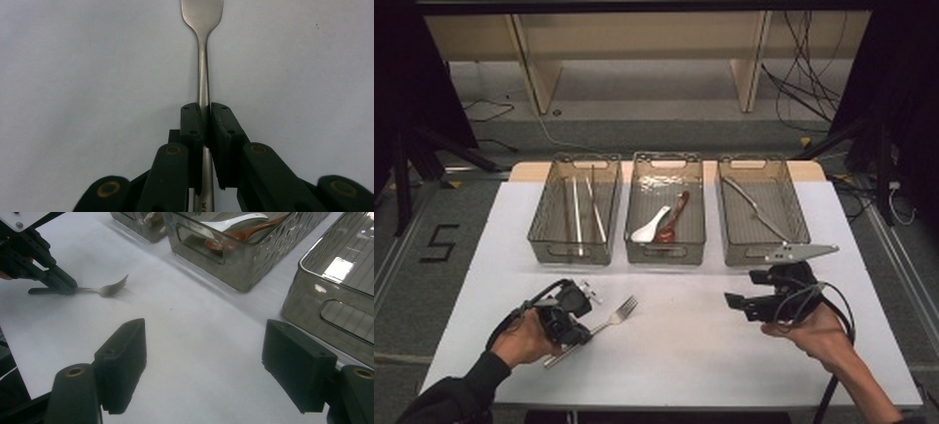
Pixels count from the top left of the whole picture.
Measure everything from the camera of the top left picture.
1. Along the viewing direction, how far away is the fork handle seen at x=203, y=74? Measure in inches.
4 inches
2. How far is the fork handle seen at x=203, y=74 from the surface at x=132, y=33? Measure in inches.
2 inches
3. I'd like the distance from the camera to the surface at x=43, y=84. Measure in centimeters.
10 centimeters
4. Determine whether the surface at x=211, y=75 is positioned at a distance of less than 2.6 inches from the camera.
no
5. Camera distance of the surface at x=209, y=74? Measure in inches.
4 inches
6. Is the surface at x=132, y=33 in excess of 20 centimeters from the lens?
no
